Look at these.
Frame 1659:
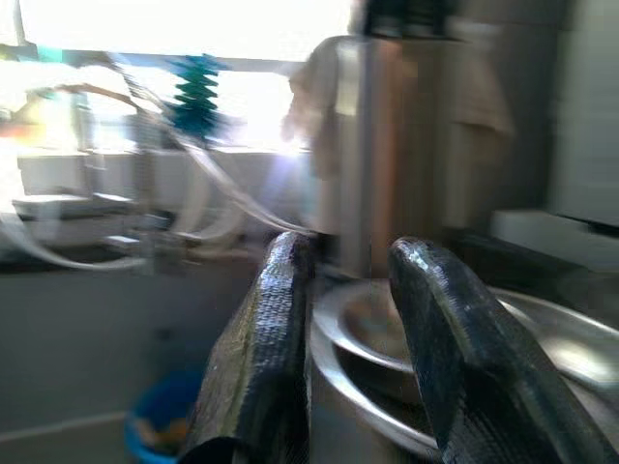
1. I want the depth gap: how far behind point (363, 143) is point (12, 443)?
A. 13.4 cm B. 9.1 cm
A. 13.4 cm
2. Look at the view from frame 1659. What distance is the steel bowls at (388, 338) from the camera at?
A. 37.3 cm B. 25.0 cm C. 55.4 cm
B. 25.0 cm
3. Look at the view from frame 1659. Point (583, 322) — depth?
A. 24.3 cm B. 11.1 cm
A. 24.3 cm
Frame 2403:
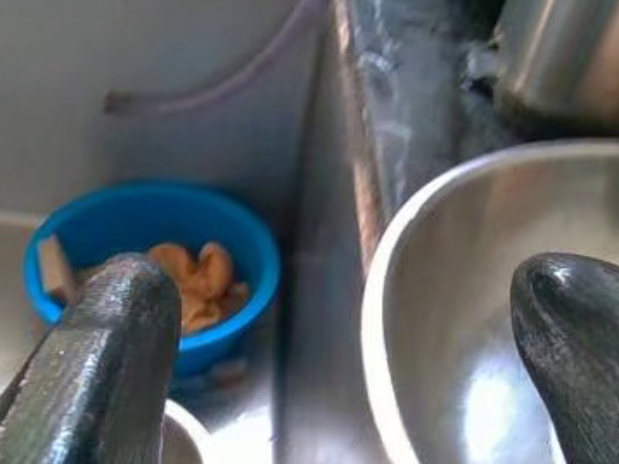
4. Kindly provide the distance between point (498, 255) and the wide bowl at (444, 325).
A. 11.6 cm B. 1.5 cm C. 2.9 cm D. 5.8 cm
C. 2.9 cm
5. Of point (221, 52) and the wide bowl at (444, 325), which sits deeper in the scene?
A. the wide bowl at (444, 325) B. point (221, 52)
B. point (221, 52)
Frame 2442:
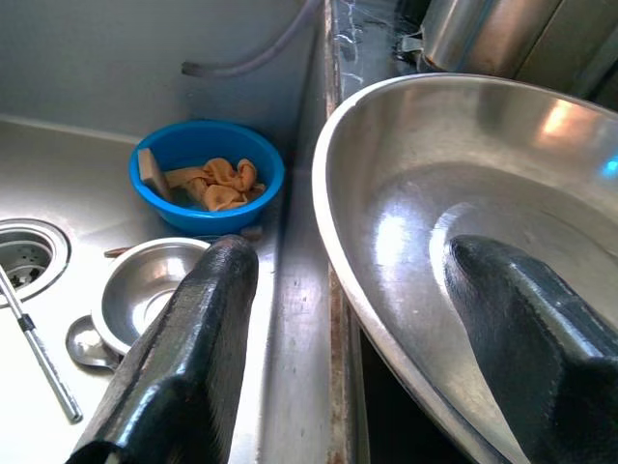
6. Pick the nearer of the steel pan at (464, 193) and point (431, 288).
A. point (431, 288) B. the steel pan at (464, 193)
A. point (431, 288)
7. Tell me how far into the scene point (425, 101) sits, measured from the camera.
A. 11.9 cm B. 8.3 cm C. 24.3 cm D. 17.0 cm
D. 17.0 cm
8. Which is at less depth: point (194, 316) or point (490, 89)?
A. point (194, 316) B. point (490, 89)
A. point (194, 316)
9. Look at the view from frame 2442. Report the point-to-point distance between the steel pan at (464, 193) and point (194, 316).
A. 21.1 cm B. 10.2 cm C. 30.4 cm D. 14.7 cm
D. 14.7 cm
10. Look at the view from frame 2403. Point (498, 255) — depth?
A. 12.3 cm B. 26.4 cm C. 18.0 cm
C. 18.0 cm
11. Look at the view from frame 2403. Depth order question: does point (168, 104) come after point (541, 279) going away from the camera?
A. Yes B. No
A. Yes
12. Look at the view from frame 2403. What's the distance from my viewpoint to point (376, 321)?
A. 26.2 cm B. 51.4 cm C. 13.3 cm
C. 13.3 cm
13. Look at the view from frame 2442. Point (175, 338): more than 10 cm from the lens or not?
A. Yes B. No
B. No
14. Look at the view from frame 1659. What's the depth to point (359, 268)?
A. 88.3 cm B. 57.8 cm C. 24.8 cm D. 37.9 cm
D. 37.9 cm
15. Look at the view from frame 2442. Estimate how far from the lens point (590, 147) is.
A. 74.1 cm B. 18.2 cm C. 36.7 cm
B. 18.2 cm
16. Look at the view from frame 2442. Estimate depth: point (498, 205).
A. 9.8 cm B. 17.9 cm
B. 17.9 cm
